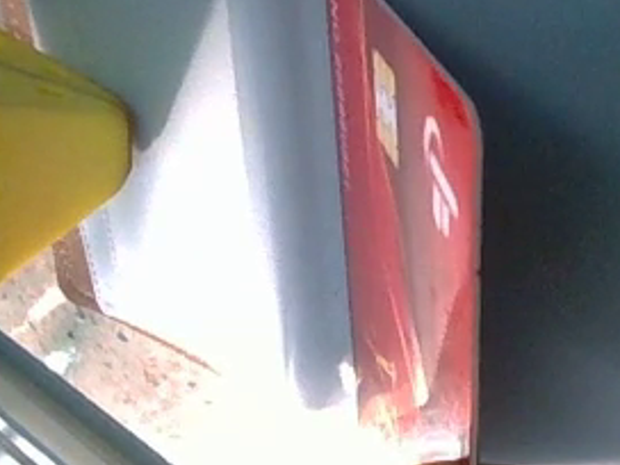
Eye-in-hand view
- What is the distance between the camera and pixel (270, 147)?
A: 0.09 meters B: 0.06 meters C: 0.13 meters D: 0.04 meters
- C: 0.13 meters
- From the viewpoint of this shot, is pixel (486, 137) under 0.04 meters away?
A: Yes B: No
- B: No
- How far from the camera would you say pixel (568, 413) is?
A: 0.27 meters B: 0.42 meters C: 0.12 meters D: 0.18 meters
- C: 0.12 meters
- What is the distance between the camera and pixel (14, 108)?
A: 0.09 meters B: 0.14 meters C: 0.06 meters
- B: 0.14 meters
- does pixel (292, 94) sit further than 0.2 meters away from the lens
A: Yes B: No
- B: No
